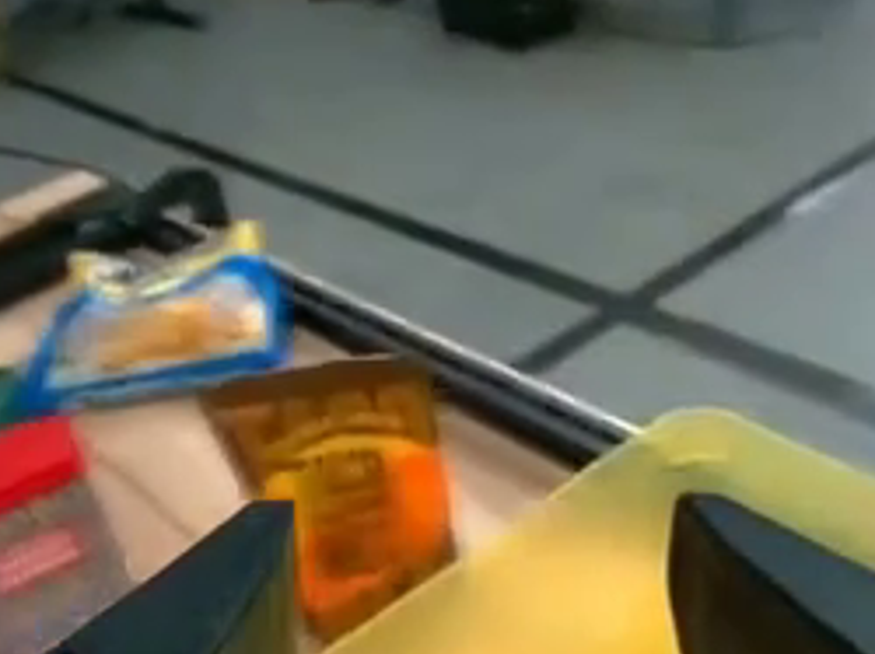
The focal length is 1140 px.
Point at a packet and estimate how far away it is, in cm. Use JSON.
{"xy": [169, 327], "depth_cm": 61.4}
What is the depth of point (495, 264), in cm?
248.1
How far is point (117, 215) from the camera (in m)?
0.79
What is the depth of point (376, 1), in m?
4.37
